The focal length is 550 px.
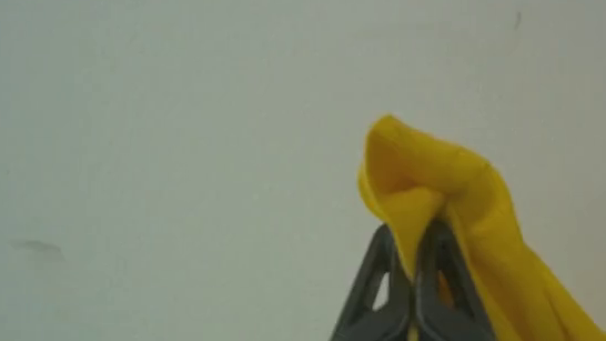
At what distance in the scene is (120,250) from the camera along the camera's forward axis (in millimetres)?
262

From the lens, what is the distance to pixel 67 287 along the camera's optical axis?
262mm

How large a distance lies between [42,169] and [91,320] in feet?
0.222

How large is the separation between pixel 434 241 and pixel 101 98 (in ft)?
0.682

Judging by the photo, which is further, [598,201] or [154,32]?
[154,32]

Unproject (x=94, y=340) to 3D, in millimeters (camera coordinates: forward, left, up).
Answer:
(259, 85, -72)

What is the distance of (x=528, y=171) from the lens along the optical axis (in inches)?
7.63

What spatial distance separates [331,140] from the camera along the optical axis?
0.795ft

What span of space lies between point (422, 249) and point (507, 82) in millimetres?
127

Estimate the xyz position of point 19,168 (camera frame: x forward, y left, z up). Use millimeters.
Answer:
(264, 117, 1)

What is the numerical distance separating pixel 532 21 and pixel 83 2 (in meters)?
0.194

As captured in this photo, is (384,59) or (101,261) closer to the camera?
(384,59)

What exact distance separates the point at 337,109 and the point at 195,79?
0.068 metres

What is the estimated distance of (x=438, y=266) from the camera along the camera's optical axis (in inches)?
3.55

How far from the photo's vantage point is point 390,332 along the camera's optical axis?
7.7 cm

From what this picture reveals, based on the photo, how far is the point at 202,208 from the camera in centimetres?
25.8

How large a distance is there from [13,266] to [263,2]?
0.154 meters

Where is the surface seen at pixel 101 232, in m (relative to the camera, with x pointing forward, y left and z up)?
(0.263, 0.084, -0.027)

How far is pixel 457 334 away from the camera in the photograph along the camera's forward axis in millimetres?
73

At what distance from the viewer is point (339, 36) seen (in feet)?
0.769
